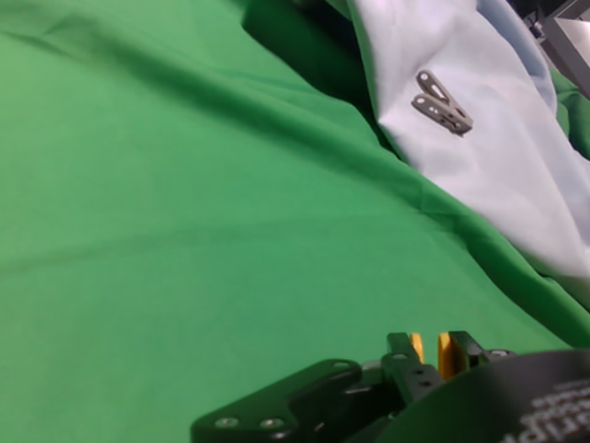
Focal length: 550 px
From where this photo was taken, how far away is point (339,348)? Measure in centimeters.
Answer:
It's 25.5 centimetres away.
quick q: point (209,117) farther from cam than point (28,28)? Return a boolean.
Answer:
true
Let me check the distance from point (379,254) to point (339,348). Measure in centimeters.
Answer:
Estimated: 7.3 centimetres.
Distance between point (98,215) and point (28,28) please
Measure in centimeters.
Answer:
~8.7 centimetres
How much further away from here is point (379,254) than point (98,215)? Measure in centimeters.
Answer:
9.3 centimetres behind.
